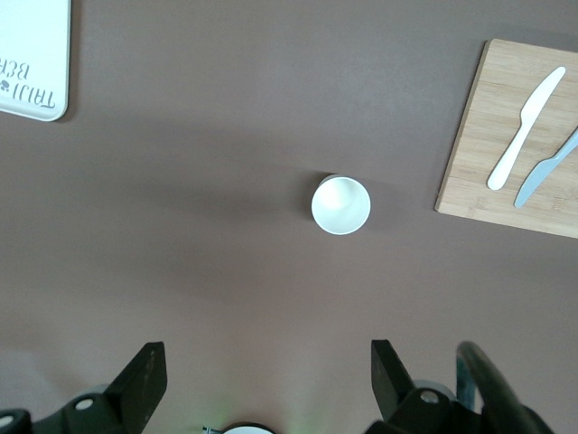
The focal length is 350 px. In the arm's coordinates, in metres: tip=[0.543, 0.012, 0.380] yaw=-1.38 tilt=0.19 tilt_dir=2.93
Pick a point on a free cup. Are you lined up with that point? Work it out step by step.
Free cup: pixel (340, 204)
Spot straight below the gripper: (299, 185)
Error right in the picture ≈ 0.062 m
Error up in the picture ≈ -0.025 m
Picture right, in the arm's axes = (cos(yaw), sin(yaw)) = (cos(-1.38), sin(-1.38)) = (0.190, -0.982)
Picture up, in the arm's axes = (-sin(yaw), cos(yaw)) = (0.982, 0.190)
Move = error right × picture right + error up × picture up = 0.062 × (0.190, -0.982) + (-0.025) × (0.982, 0.190) = (-0.013, -0.066) m
Goal = tip + move = (0.543, 0.012) + (-0.013, -0.066) = (0.530, -0.054) m
Distance to move = √((-0.013)² + (-0.066)²) = 0.067 m
Lined up (within 0.02 m)? 0.067 ≥ 0.02, so no
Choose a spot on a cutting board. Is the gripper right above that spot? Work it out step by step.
Cutting board: pixel (469, 153)
Spot straight below the gripper: (299, 185)
Error right in the picture ≈ 0.242 m
Error up in the picture ≈ 0.049 m
Picture right, in the arm's axes = (cos(yaw), sin(yaw)) = (cos(-1.38), sin(-1.38)) = (0.190, -0.982)
Picture up, in the arm's axes = (-sin(yaw), cos(yaw)) = (0.982, 0.190)
Move = error right × picture right + error up × picture up = 0.242 × (0.190, -0.982) + 0.049 × (0.982, 0.190) = (0.094, -0.228) m
Goal = tip + move = (0.543, 0.012) + (0.094, -0.228) = (0.637, -0.216) m
Distance to move = √(0.094² + (-0.228)²) = 0.247 m
Lined up (within 0.02 m)? 0.247 ≥ 0.02, so no
